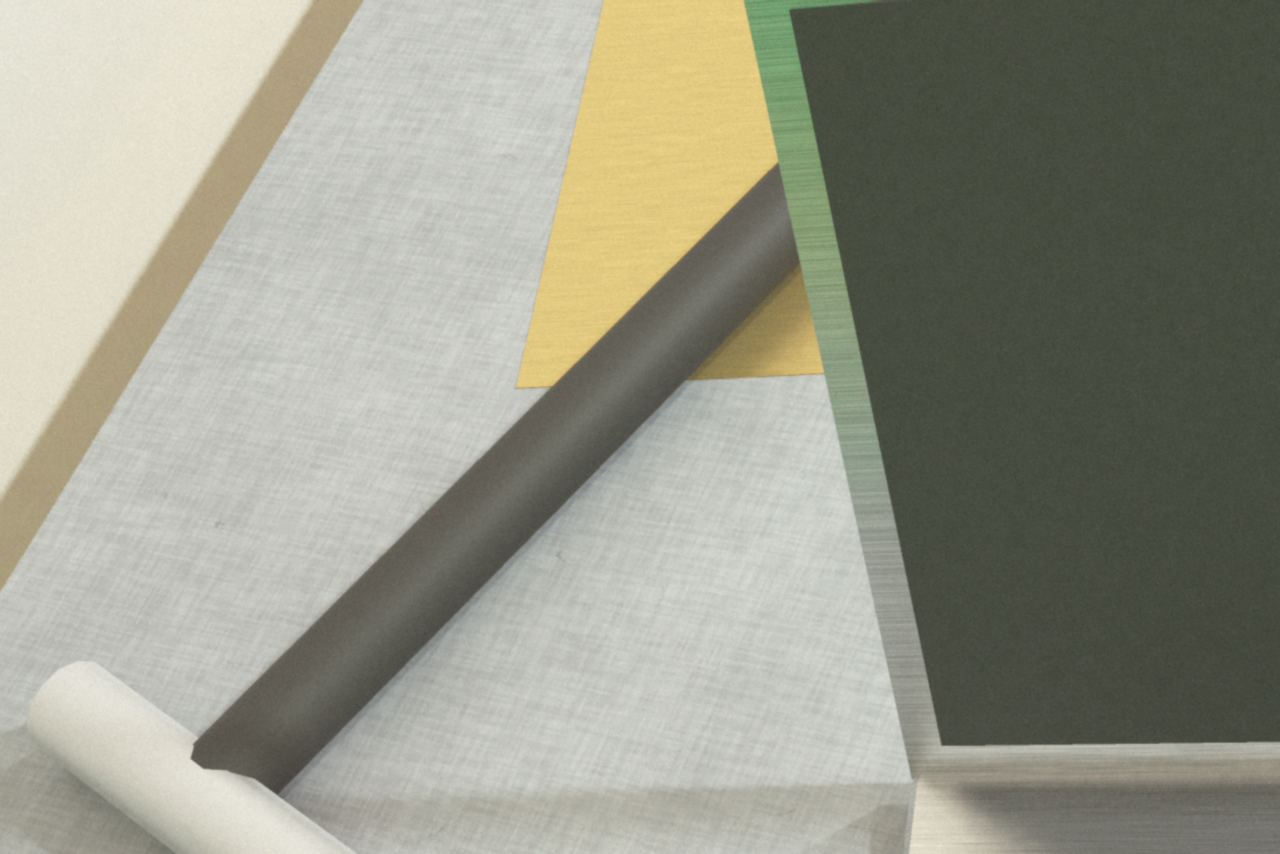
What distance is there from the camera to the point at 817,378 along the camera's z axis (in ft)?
2.833

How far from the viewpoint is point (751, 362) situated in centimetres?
87.3

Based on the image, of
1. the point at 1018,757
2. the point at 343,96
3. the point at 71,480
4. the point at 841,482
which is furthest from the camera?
the point at 343,96

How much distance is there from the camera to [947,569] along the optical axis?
0.720m

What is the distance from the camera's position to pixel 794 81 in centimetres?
65.1

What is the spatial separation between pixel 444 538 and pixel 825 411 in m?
0.109

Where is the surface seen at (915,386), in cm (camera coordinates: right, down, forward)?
(6.0, -0.9, 69.1)

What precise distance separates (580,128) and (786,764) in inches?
9.56

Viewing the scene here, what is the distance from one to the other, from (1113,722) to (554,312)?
23.6 cm

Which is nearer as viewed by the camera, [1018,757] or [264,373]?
[1018,757]

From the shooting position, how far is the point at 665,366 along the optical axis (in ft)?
2.805

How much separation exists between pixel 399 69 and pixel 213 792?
0.926 feet

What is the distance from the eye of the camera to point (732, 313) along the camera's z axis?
0.866 metres

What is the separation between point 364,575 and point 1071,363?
228 mm

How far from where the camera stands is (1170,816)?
73.5 cm

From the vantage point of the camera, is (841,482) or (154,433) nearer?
(841,482)

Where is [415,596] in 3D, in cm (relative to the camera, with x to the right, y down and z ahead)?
(-5.8, 4.4, 82.2)

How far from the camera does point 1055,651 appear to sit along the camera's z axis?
72.8cm

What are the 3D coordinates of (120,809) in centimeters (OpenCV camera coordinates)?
(-13.2, 9.7, 81.3)

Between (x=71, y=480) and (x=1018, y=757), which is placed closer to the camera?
(x=1018, y=757)

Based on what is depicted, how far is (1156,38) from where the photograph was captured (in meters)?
0.627

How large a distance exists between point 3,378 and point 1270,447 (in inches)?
17.72

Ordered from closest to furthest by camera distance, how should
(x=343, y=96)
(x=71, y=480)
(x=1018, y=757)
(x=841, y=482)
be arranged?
1. (x=1018, y=757)
2. (x=841, y=482)
3. (x=71, y=480)
4. (x=343, y=96)
